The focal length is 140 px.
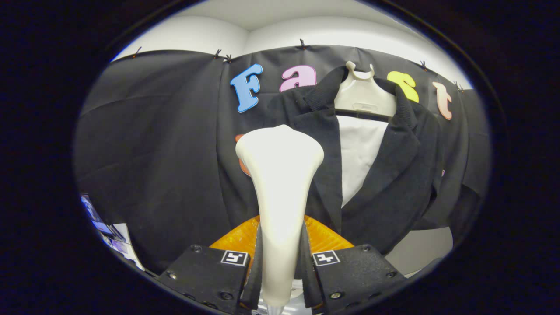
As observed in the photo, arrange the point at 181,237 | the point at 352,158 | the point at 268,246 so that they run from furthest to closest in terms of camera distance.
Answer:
1. the point at 181,237
2. the point at 352,158
3. the point at 268,246

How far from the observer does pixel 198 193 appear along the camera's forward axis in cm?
71.0

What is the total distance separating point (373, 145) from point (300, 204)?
154 millimetres

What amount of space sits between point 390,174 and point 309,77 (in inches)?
26.06

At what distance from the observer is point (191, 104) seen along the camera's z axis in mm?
586

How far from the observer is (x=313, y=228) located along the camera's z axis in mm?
103

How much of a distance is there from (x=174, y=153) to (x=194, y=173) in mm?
177

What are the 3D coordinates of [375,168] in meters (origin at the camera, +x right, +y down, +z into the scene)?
(0.140, 0.015, 0.182)

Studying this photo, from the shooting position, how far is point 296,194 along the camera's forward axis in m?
0.115

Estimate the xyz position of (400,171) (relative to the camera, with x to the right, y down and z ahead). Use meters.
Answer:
(0.174, 0.020, 0.156)

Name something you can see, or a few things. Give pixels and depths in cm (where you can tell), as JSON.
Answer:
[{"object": "white hanger", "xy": [363, 94]}, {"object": "white garment steamer", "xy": [280, 183], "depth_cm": 11.6}, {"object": "black jacket", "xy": [393, 175], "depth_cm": 15.9}, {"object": "white panel", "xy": [361, 153], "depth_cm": 19.4}, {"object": "black cloth wall", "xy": [153, 153]}]

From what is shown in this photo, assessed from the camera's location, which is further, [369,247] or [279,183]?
[279,183]

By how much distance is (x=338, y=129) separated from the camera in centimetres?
18.9

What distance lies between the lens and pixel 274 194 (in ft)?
0.369

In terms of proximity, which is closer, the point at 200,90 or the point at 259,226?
the point at 259,226

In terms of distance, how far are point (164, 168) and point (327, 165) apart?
2.465ft

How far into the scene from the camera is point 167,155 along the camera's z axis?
1.752 ft

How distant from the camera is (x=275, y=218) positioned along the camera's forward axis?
0.104 meters
